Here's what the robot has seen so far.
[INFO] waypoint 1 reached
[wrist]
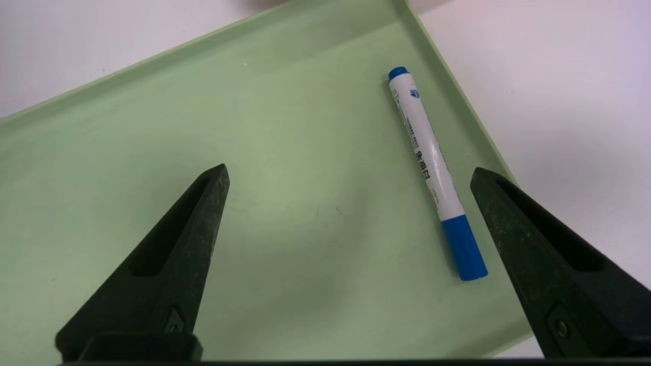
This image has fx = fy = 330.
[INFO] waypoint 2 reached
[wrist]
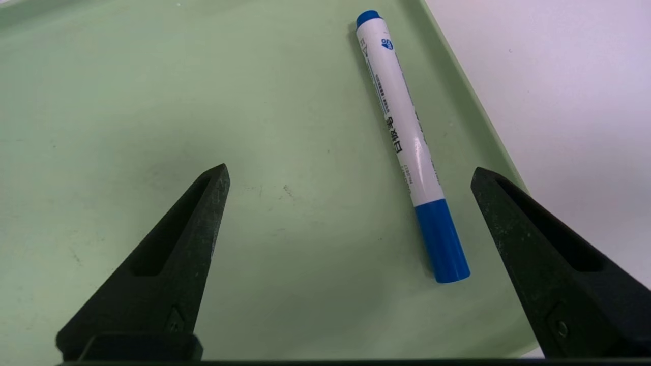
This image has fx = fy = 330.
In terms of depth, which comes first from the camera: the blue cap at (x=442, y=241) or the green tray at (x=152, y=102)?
the blue cap

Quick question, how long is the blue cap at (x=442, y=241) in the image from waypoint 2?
3.8 centimetres

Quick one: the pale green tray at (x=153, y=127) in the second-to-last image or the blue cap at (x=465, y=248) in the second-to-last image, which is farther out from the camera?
the pale green tray

